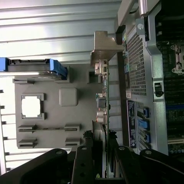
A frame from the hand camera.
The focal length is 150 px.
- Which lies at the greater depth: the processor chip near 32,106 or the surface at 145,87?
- The processor chip near 32,106
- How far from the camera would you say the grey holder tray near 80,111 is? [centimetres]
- 37.5 cm
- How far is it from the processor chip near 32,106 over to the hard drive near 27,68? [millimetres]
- 157 mm
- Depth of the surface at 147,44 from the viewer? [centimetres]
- 22.6 cm
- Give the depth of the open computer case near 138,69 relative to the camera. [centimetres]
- 26.7 cm
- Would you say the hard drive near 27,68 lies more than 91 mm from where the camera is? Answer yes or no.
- Yes
